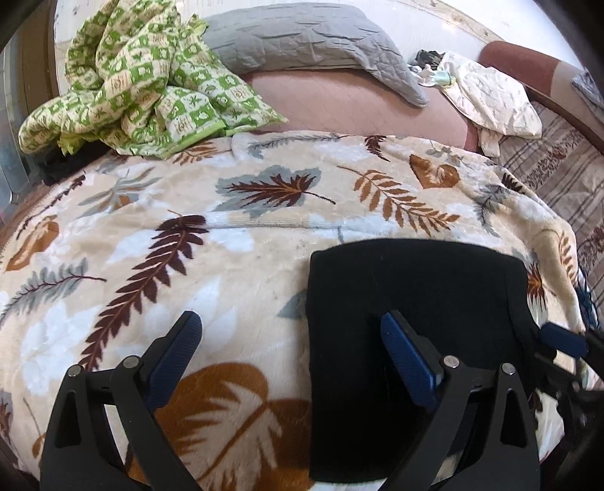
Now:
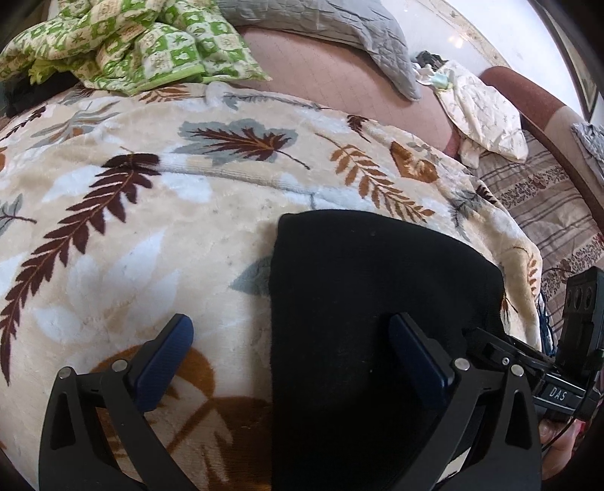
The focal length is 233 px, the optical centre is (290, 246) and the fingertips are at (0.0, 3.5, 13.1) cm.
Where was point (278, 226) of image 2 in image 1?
[310, 262]
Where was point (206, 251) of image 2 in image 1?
[255, 290]
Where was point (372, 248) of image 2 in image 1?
[390, 267]
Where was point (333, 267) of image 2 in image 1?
[357, 289]
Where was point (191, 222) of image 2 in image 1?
[240, 268]
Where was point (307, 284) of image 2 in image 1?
[336, 306]
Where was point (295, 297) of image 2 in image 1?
[327, 317]
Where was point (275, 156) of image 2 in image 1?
[303, 198]
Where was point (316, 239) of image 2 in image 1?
[341, 268]
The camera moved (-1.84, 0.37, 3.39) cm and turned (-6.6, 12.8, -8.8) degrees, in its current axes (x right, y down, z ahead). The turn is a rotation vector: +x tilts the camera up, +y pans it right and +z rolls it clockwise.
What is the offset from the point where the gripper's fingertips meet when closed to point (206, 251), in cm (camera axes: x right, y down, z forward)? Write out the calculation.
Same point in image 1: (255, 290)
Lens distortion: too large to triangulate
Depth ≈ 14.2 cm
Right of the camera ≈ -5.4 cm
Down from the camera ≈ 0.3 cm
From the fingertips = (right, down, depth) − fingertips = (-5.4, 0.3, 14.2) − (0.0, 3.5, 13.1) = (-5.4, -3.2, 1.1) cm
If I closed now, would that point be between the fingertips? no
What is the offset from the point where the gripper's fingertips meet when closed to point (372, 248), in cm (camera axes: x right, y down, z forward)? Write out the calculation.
Same point in image 1: (390, 267)
Lens distortion: too large to triangulate
Depth ≈ 14.9 cm
Right of the camera ≈ 5.5 cm
Down from the camera ≈ 0.1 cm
From the fingertips = (right, down, depth) − fingertips = (5.5, 0.1, 14.9) − (0.0, 3.5, 13.1) = (5.5, -3.4, 1.8) cm
If I closed now, would that point be between the fingertips? no
